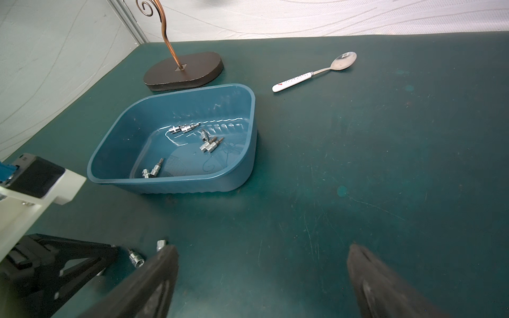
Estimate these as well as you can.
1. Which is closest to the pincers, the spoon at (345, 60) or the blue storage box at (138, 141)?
The blue storage box.
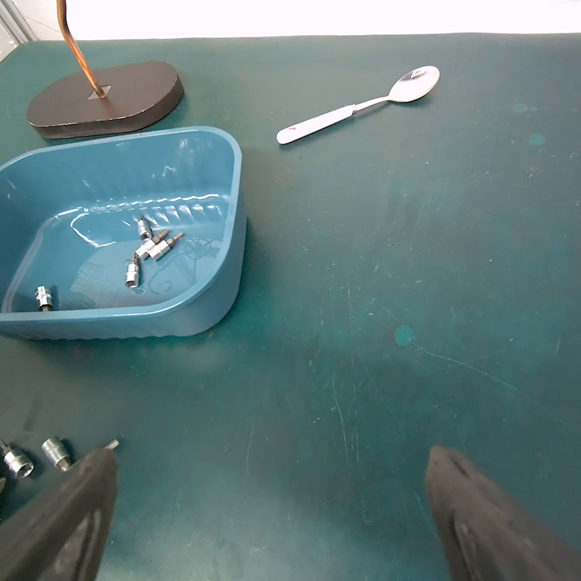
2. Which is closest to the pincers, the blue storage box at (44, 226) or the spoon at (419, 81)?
The blue storage box.
